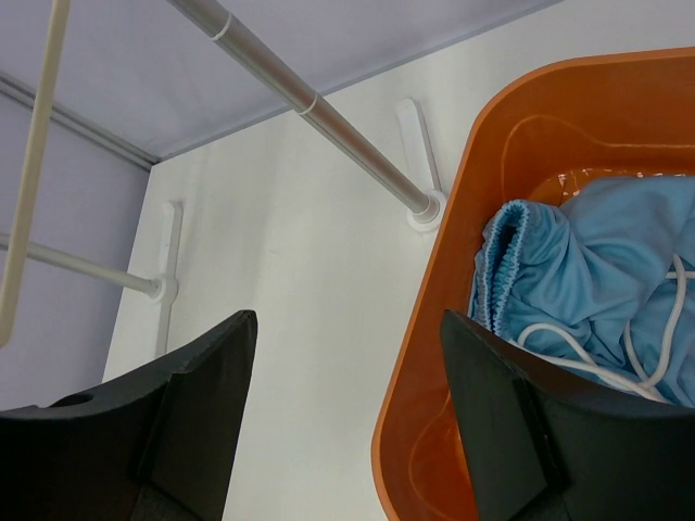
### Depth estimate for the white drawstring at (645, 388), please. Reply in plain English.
About 0.307 m.

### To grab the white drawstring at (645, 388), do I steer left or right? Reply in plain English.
Right for the white drawstring at (645, 388).

